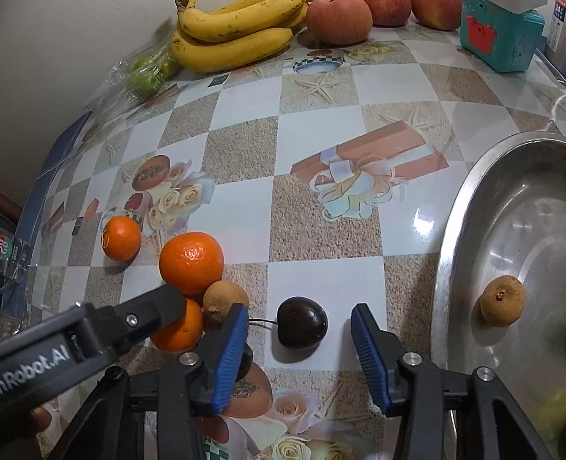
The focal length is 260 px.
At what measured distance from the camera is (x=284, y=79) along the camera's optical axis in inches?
8.66

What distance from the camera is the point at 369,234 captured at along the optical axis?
141mm

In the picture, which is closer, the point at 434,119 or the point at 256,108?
the point at 434,119

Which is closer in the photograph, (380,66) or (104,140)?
(380,66)

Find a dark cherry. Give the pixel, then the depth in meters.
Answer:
(302, 323), 0.116 meters

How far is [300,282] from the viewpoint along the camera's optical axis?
0.468 feet

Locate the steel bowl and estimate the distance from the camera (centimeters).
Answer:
(446,291), 8.9 centimeters

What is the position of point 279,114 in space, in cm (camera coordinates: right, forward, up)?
(-0.4, 20.1, 9.6)

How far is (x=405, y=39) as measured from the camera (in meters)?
0.211

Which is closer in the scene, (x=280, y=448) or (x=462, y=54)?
(x=280, y=448)

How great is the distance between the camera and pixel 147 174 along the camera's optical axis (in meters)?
0.228

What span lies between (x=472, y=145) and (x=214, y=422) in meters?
0.249

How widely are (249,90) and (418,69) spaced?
0.537ft

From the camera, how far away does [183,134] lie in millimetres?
232

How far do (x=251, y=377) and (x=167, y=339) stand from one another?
0.052m

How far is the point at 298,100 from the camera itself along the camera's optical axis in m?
0.202

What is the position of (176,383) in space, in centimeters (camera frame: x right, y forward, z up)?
(-3.2, 6.2, -4.4)

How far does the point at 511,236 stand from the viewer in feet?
0.363

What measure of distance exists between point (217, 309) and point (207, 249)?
1.31 inches
